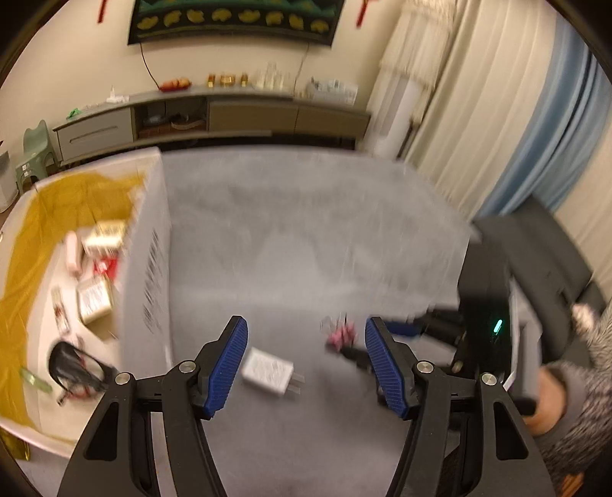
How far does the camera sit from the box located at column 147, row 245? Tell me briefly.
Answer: Estimated at 17.5cm.
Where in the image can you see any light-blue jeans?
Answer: I can't see the light-blue jeans here.
